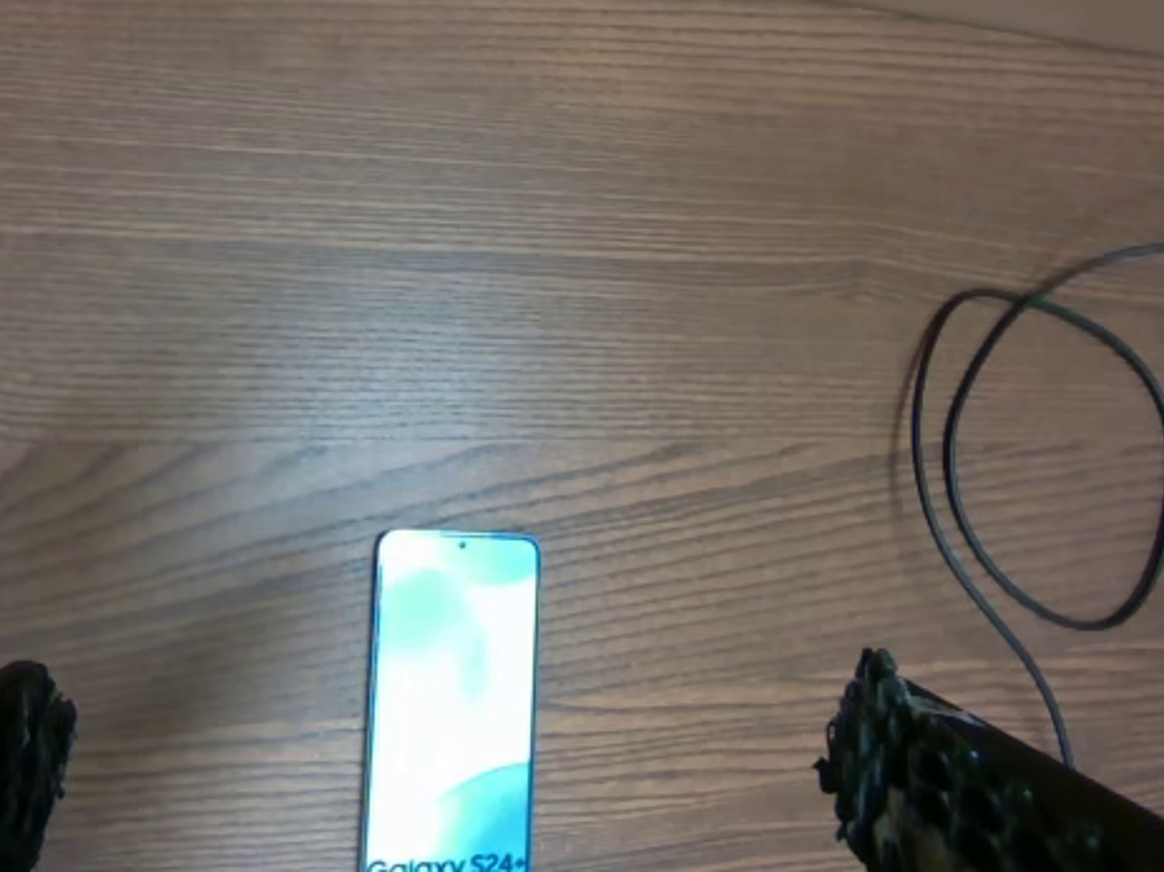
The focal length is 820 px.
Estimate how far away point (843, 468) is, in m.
0.437
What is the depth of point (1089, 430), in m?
0.487
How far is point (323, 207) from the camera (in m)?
0.378
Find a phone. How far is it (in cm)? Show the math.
Location: (456, 579)
Edges: (369, 700), (533, 705)
Apparent size = sqrt((533 - 369)^2 + (705 - 700)^2) = 164 px
Actual size: about 7.4 cm
Distance = focal length * actual size / apparent size = 820 * 7.4 / 164 = 37.0 cm
